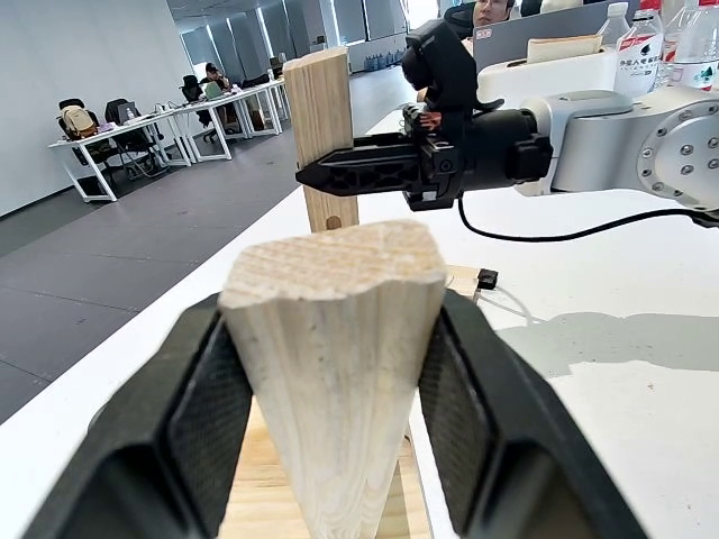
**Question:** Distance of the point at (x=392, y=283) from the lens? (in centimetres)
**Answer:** 6.5 cm

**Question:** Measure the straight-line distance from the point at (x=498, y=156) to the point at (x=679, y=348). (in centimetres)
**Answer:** 23.8 cm

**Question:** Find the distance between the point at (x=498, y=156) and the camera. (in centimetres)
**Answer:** 21.7 cm

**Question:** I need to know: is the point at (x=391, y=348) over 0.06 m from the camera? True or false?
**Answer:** true

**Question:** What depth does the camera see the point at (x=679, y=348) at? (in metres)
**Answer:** 0.287 m

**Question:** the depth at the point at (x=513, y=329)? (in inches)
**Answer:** 13.5 in

